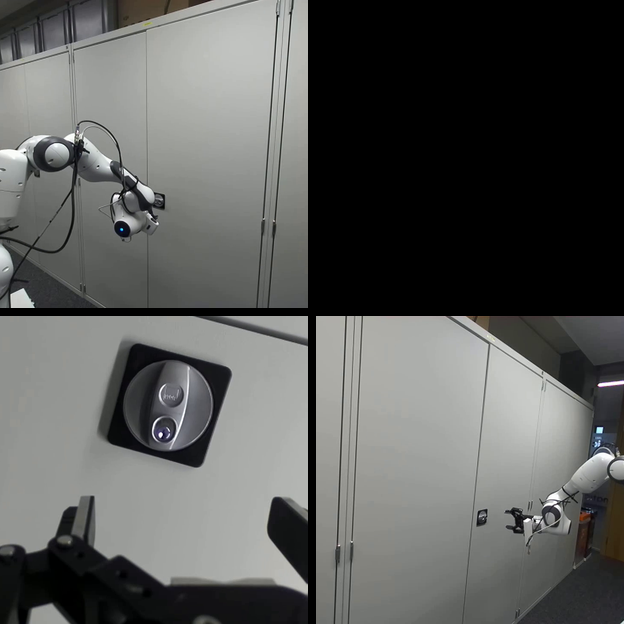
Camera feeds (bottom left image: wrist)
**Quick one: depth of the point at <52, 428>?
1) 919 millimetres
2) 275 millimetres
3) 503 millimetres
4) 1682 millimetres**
2

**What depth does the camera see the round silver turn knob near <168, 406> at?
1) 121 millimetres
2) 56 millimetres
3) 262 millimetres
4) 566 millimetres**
3

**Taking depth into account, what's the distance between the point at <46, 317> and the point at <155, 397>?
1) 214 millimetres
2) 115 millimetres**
2

